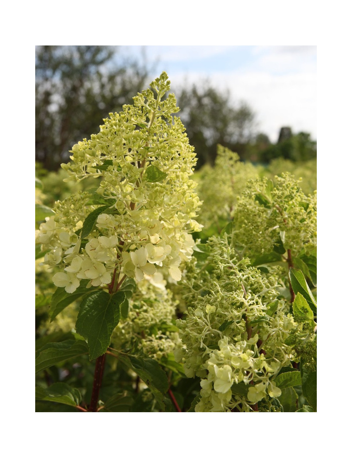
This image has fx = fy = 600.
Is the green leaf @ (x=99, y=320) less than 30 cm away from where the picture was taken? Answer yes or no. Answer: No
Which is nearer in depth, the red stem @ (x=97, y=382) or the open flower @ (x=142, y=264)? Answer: The open flower
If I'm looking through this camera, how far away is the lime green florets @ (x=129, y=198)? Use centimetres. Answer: 63.8 cm
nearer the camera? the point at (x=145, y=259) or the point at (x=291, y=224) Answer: The point at (x=145, y=259)
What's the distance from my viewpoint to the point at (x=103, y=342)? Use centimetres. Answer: 63.4 cm
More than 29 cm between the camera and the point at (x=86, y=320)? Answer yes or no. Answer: Yes
